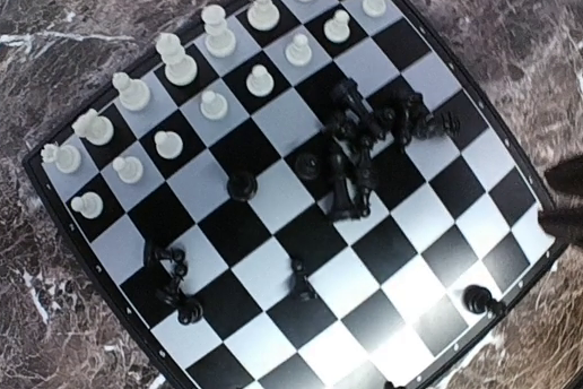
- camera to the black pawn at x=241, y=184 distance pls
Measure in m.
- 0.218 metres
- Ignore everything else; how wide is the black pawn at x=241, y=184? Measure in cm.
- 1.7 centimetres
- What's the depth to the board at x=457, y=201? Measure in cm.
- 23.5 centimetres
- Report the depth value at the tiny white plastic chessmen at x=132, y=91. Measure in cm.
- 20.5 centimetres
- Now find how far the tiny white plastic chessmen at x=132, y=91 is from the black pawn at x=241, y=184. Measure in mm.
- 85 millimetres
